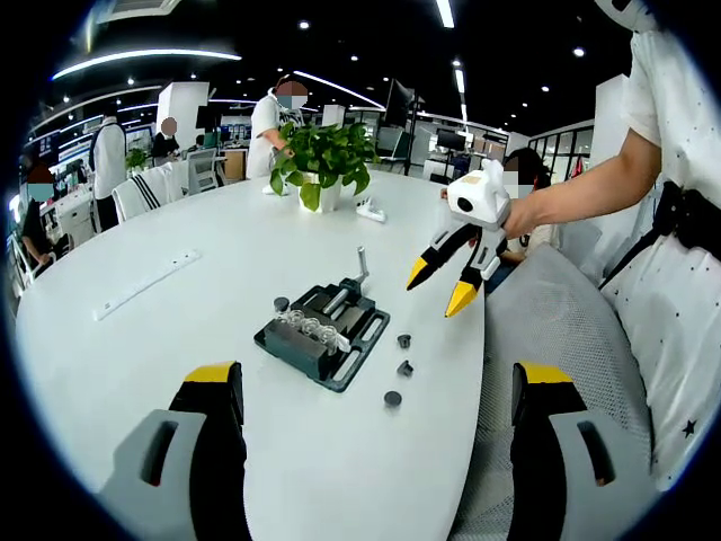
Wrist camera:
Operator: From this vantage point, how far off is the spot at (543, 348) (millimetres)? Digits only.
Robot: 238
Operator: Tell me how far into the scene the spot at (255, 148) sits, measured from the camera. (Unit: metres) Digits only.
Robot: 1.361
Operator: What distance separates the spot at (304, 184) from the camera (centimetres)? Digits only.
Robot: 65.7
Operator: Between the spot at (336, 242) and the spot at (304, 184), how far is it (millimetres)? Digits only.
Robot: 237
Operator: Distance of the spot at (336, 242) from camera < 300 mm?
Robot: No
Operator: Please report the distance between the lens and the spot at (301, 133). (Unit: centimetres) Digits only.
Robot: 61.7
